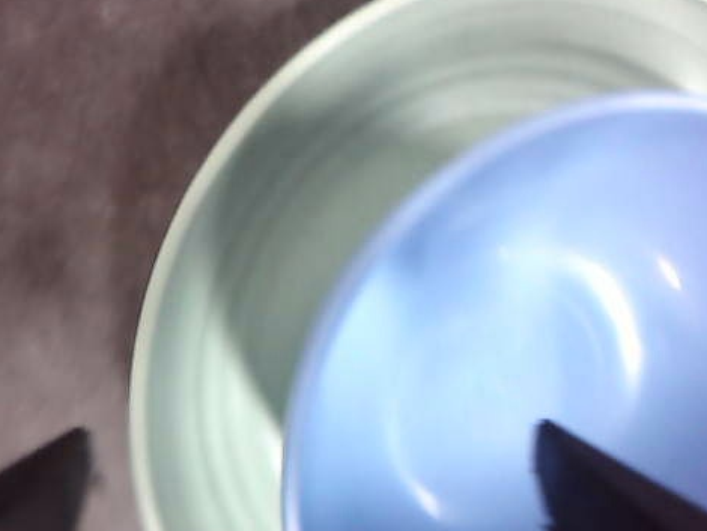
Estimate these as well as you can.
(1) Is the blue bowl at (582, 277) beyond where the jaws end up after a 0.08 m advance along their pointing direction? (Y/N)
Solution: N
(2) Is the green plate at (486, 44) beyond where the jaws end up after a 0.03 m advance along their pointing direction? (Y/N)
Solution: Y
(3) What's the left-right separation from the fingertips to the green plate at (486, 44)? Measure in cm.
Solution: right: 4 cm
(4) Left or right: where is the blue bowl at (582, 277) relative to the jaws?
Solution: right
